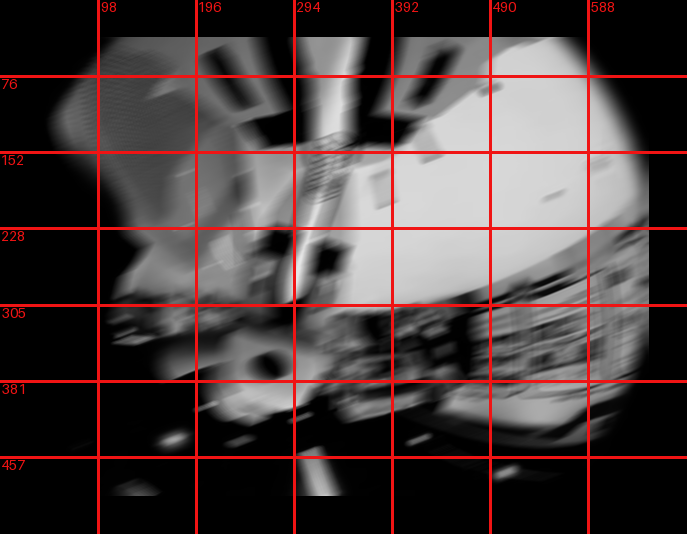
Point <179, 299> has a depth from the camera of 4151 millimeters.
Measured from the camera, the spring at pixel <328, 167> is 124 millimeters away.
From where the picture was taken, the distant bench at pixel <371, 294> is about 1042 millimeters away.
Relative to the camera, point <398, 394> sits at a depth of 2115 millimeters.
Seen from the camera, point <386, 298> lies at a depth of 1143 millimeters.
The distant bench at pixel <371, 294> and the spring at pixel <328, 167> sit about 966 millimeters from each other.
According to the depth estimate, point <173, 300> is 4346 millimeters from the camera.
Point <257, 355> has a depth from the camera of 118 millimeters.
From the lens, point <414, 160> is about 250 millimeters away.
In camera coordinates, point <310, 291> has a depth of 150 millimeters.
